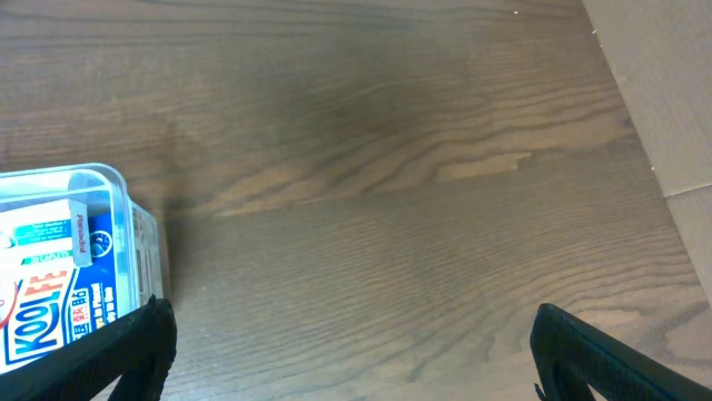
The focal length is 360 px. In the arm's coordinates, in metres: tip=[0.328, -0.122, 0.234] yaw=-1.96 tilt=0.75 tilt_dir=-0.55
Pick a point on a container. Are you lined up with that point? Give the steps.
Container: at (90, 183)
Spot straight below the gripper: (312, 319)
Error right in the picture ≈ -0.166 m
Error up in the picture ≈ 0.092 m
Picture right, in the arm's axes = (cos(yaw), sin(yaw)) = (cos(-1.96), sin(-1.96)) = (-0.379, -0.925)
Picture up, in the arm's axes = (-sin(yaw), cos(yaw)) = (0.925, -0.379)
Move = error right × picture right + error up × picture up = -0.166 × (-0.379, -0.925) + 0.092 × (0.925, -0.379) = (0.148, 0.119) m
Goal = tip + move = (0.328, -0.122) + (0.148, 0.119) = (0.476, -0.003) m
Distance to move = √(0.148² + 0.119²) = 0.190 m
Lined up (within 0.02 m)? 0.190 ≥ 0.02, so no
